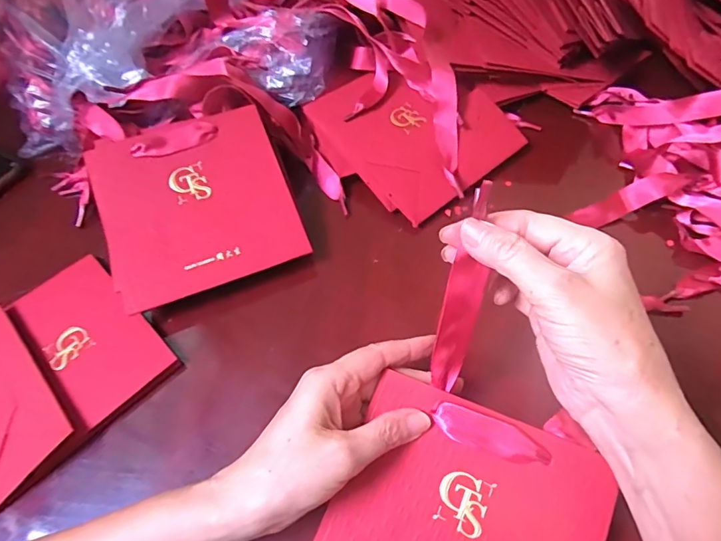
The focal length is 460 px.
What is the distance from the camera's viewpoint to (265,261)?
0.363 metres

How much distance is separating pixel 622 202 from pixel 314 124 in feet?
0.914

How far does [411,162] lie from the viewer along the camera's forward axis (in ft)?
1.335

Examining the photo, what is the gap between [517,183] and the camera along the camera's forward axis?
1.676ft

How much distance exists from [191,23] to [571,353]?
56.3cm

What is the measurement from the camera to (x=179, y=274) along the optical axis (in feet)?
1.153

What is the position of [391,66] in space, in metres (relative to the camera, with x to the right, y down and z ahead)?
(0.030, -0.195, 0.444)

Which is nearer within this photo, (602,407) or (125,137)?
(602,407)

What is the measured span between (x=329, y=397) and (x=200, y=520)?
0.274 feet

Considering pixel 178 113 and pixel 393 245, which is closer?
pixel 393 245

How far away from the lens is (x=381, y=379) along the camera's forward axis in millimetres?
278

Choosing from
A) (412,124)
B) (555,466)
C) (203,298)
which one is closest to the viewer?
(555,466)

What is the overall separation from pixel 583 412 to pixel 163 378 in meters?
0.272

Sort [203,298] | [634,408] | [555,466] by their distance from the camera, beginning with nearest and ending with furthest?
[634,408] < [555,466] < [203,298]

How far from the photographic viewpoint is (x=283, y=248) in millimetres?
365

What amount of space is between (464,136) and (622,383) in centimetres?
27.8

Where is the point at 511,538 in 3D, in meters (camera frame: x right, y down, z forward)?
(0.080, 0.142, 0.242)

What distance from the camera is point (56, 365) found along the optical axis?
33.8 cm

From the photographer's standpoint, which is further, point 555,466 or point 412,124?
point 412,124

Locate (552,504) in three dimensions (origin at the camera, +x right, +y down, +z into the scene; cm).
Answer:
(10.2, 12.4, 24.1)

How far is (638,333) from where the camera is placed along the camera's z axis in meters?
0.192

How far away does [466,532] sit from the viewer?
0.808 feet

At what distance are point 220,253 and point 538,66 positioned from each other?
346 millimetres
